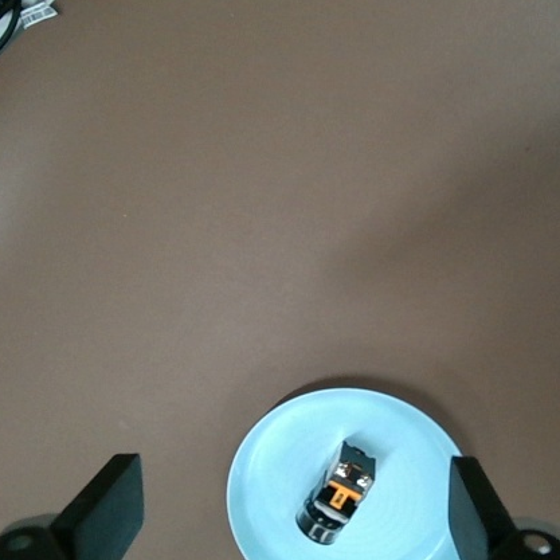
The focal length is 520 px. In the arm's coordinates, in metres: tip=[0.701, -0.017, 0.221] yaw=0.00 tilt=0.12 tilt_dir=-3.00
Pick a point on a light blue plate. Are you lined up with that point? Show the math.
Light blue plate: pixel (392, 556)
Going straight down, the gripper lands at: (350, 340)
Error right in the image ≈ 0.030 m
Error up in the image ≈ -0.173 m
Image right, in the arm's axes = (cos(yaw), sin(yaw)) = (cos(0.00), sin(0.00)) = (1.000, 0.000)
Image up, in the arm's axes = (-sin(yaw), cos(yaw)) = (0.000, 1.000)
Move = error right · image right + error up · image up = 0.030 · (1.000, 0.000) + (-0.173) · (0.000, 1.000) = (0.030, -0.173) m
New position = tip + move = (0.701, -0.017) + (0.030, -0.173) = (0.731, -0.190) m
Length of the move = √(0.030² + (-0.173)²) = 0.176 m
Lined up (within 0.02 m)? 0.176 ≥ 0.02, so no
